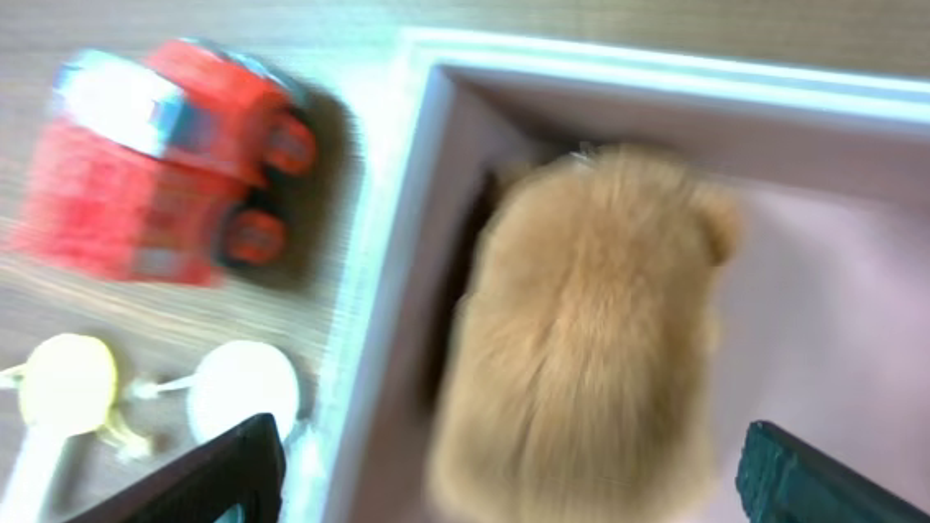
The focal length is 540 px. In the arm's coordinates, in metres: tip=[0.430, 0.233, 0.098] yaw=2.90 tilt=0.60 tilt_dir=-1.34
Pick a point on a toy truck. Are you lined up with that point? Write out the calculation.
Toy truck: at (176, 140)
Going straight down, the gripper lands at: (554, 411)
Error right in the picture ≈ -0.149 m
Error up in the picture ≈ 0.081 m
Picture right, in the arm's axes = (cos(yaw), sin(yaw)) = (cos(2.90), sin(2.90)) = (-0.971, 0.239)
Picture up, in the arm's axes = (-sin(yaw), cos(yaw)) = (-0.239, -0.971)
Move = error right · picture right + error up · picture up = -0.149 · (-0.971, 0.239) + 0.081 · (-0.239, -0.971) = (0.125, -0.114) m
New position = tip + move = (0.430, 0.233) + (0.125, -0.114) = (0.555, 0.119) m
Distance to move = √(0.125² + (-0.114)²) = 0.169 m
Lined up (within 0.02 m)? 0.169 ≥ 0.02, so no
